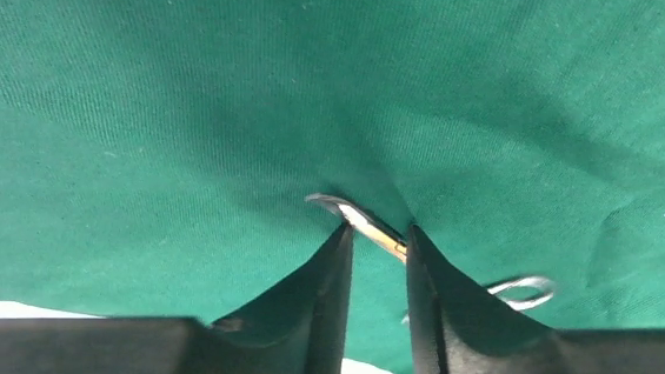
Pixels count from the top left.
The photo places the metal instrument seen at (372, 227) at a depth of 142 mm.
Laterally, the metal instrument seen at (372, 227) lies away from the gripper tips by 2 mm to the left.
